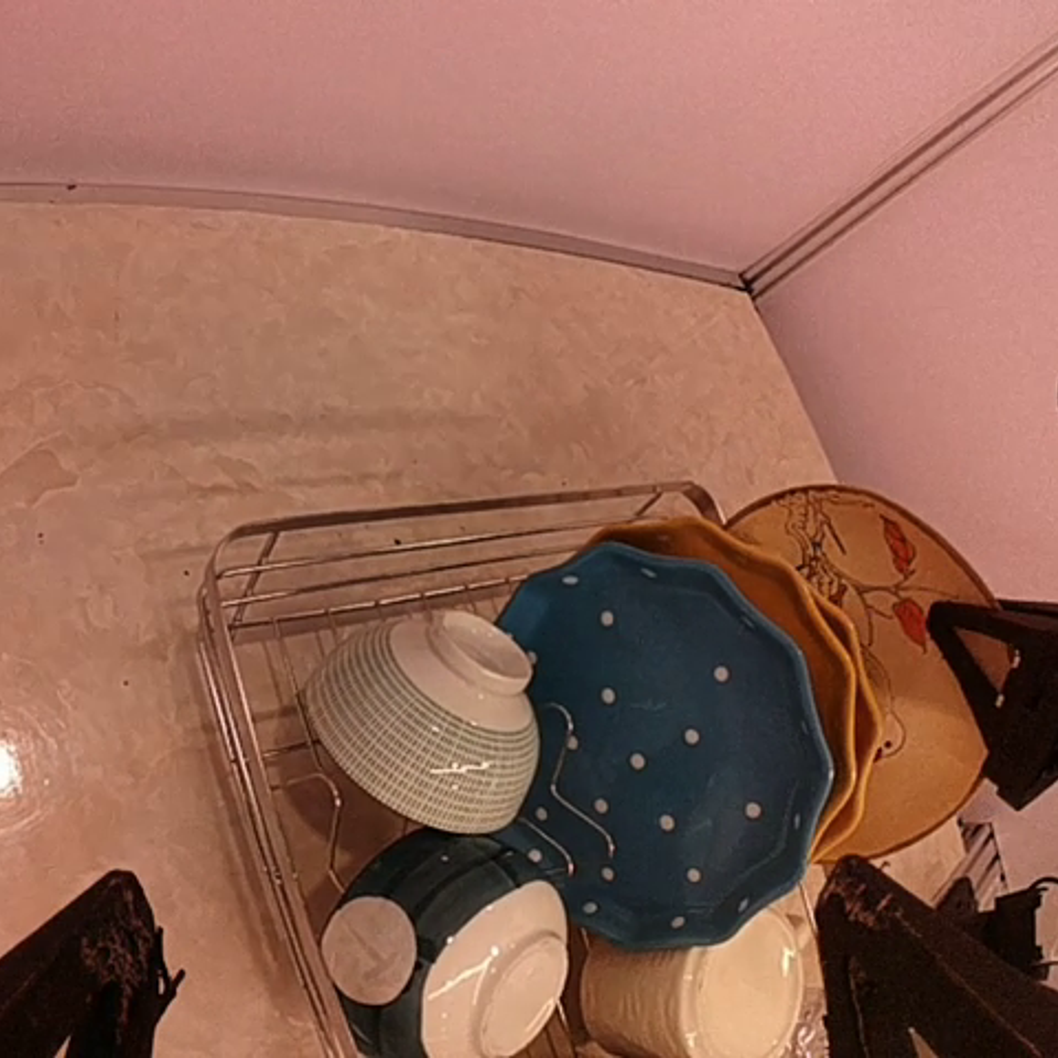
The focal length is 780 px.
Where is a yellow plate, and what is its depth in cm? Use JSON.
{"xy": [821, 629], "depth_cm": 30.8}
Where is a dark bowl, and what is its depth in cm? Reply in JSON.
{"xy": [450, 959], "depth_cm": 24.8}
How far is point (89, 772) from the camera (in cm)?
31.3
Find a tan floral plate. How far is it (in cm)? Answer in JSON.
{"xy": [880, 618], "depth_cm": 35.3}
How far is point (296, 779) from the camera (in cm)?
36.7
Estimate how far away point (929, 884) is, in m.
0.629
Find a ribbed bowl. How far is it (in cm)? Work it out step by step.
Pixel: (424, 717)
Edges: (317, 735), (534, 715)
Size in pixels = sqrt((534 - 317)^2 + (735 - 715)^2) = 218 px
True size: about 9.0 cm
Depth = focal length * true size / size in pixels = 780 * 9.0 / 218 = 32.2 cm
